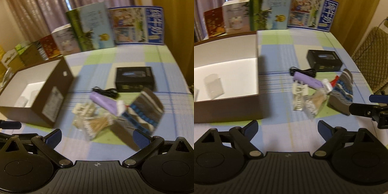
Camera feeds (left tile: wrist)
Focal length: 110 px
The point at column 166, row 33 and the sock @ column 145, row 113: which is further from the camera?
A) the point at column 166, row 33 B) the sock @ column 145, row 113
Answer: A
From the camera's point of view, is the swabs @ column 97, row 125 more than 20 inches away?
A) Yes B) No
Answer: B
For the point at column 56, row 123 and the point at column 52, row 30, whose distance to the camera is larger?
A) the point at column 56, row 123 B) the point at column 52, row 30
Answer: B
